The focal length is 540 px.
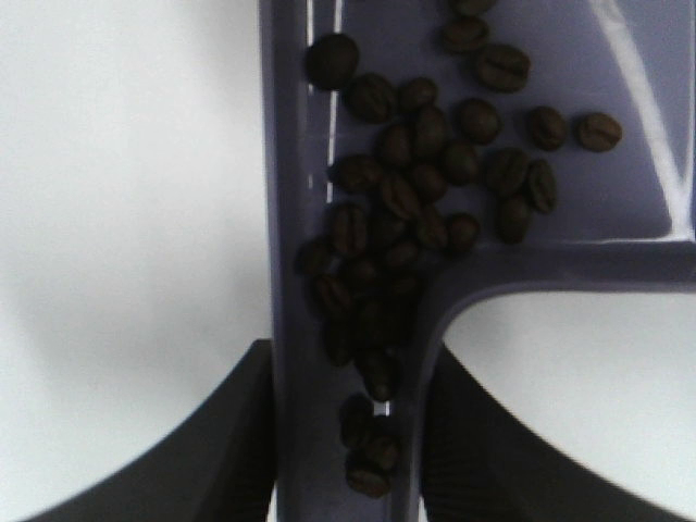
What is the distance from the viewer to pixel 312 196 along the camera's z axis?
13.4 cm

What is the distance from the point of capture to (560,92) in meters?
0.130

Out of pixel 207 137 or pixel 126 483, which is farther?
pixel 207 137

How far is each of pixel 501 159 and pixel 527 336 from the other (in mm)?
47

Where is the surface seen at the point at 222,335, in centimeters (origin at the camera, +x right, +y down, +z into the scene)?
(-3.4, 2.7, 14.6)

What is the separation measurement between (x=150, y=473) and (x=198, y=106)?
89 millimetres

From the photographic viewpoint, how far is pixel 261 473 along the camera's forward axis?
0.309 ft

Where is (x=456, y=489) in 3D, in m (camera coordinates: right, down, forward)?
(0.017, 0.039, 0.083)

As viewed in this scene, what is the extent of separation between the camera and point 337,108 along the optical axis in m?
0.130

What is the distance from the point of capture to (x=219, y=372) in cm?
14.8

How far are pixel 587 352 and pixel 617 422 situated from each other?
0.022 metres

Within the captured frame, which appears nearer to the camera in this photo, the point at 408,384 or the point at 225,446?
the point at 225,446

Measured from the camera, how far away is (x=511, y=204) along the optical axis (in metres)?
0.132

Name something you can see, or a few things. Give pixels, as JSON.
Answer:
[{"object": "coffee beans", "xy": [413, 196]}]

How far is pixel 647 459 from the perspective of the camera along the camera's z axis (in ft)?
0.482

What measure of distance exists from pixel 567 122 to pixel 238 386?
98mm

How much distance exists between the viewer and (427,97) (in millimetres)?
128
